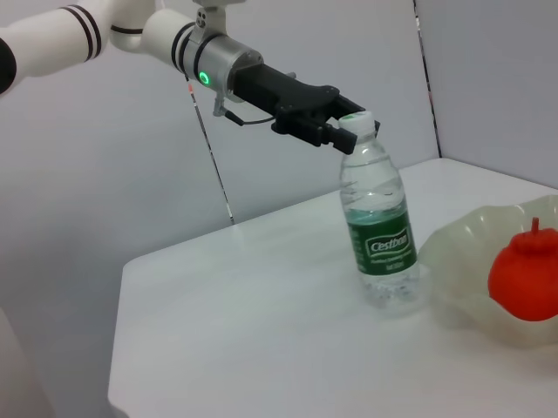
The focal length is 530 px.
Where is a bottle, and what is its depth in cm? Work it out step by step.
Location: (372, 192)
Edges: (356, 113), (396, 314)
Apparent size = √((396 - 356)² + (314 - 113)²) = 205 px
Real size ≈ 20.7 cm
Depth = focal length · real size / apparent size = 530 · 20.7 / 205 = 53.5 cm
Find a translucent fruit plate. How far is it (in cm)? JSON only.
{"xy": [458, 254], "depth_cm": 53.6}
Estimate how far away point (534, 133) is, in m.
0.73
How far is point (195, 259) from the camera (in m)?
0.83
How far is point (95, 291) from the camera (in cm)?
92.8
